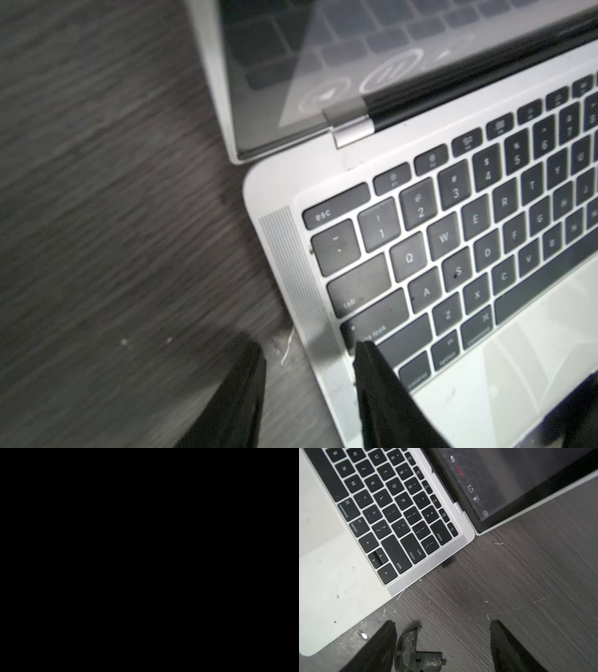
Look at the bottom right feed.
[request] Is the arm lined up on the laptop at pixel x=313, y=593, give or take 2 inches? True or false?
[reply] false
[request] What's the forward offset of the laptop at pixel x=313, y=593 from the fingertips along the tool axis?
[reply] Around 4.7 centimeters to go.
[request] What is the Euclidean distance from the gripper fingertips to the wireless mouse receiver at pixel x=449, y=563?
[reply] My estimate: 8.6 centimeters.
